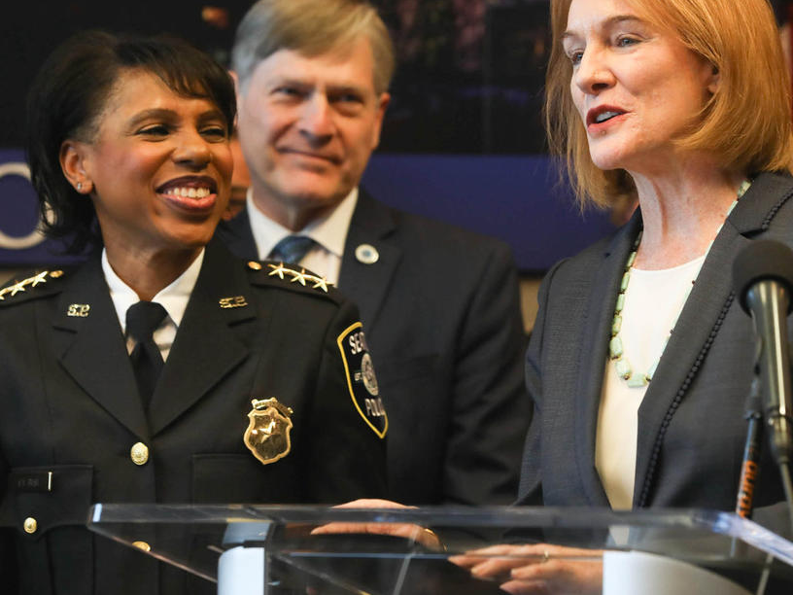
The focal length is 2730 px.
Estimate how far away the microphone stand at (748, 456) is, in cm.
305.1
